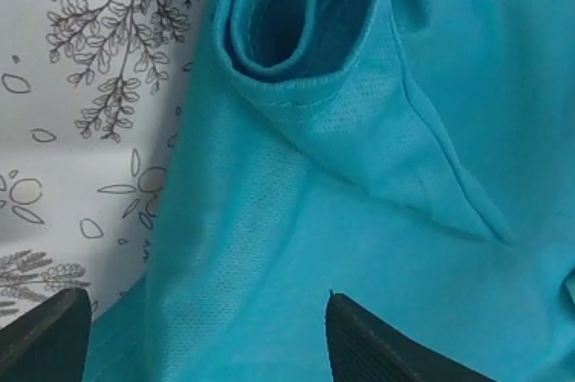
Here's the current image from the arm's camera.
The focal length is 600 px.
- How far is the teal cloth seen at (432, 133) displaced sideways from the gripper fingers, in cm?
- right by 7.5 cm
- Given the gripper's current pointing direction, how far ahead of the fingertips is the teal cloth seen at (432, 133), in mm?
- 70 mm
